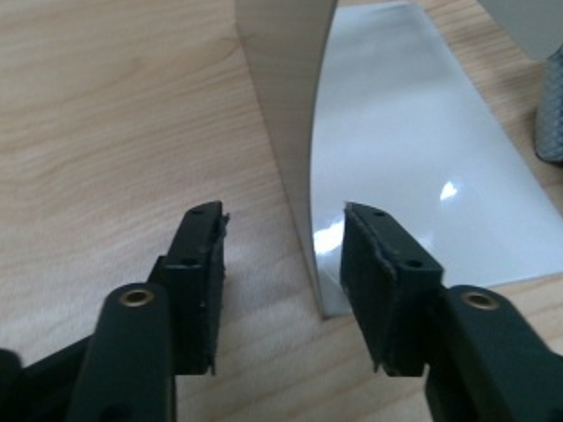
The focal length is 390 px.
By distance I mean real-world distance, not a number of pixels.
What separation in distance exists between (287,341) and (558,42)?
5.10 inches

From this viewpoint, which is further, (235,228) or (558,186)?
(558,186)

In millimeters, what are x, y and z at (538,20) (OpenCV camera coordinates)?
(88, -65, 143)

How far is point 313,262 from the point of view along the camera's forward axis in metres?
0.115

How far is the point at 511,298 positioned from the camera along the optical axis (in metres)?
0.119

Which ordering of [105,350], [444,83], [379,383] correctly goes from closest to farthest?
[105,350]
[379,383]
[444,83]

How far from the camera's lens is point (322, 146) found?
0.467ft

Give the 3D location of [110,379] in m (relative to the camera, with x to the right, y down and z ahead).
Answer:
(-0.023, 0.022, 0.050)

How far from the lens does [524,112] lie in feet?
0.527

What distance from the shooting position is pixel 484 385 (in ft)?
0.176

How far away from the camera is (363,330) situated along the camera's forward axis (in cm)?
8.5

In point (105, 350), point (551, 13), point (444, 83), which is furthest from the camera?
point (444, 83)

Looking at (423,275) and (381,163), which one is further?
(381,163)

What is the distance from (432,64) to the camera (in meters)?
0.171

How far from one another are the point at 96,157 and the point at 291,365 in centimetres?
9.3

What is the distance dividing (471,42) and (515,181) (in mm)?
76

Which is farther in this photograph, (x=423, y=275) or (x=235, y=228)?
(x=235, y=228)

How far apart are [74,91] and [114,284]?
8.4cm

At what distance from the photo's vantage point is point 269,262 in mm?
118

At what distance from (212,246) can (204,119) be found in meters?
0.077

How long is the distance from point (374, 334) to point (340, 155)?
0.075 meters

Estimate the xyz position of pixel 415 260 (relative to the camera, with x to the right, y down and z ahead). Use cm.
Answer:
(2.4, 0.9, 7.3)

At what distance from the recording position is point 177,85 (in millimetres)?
152
